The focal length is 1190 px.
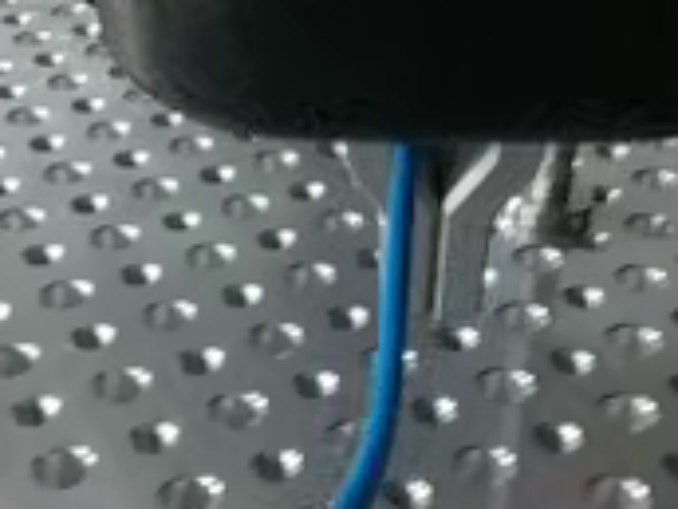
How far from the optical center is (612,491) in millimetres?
179

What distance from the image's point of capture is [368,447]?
0.590ft

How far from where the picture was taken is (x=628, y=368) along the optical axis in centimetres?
20.4

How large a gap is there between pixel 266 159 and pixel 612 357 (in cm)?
9.3

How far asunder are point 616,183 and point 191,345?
0.104 metres

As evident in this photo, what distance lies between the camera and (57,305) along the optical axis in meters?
0.216

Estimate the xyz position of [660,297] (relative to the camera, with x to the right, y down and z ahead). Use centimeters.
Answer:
(6.0, 0.8, 22.2)

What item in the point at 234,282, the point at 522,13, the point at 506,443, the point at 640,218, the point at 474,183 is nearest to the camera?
the point at 522,13

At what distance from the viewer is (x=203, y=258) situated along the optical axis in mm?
230

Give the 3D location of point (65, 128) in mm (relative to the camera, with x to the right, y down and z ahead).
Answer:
(-62, -28, 270)

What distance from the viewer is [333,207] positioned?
24.5 centimetres

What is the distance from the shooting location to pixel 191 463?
0.593ft

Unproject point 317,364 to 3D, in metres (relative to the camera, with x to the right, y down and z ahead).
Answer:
(-0.004, 0.019, 0.202)

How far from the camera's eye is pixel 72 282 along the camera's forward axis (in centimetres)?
22.0

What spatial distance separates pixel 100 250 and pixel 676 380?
0.108 m

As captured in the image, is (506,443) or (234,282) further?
(234,282)

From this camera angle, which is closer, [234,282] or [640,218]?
[234,282]

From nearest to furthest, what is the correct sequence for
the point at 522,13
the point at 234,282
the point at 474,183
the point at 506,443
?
the point at 522,13, the point at 474,183, the point at 506,443, the point at 234,282

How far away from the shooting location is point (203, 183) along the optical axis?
25.1 cm

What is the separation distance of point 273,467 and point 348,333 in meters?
0.036

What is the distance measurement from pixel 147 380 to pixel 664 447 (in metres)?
0.084

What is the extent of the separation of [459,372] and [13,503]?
74 millimetres
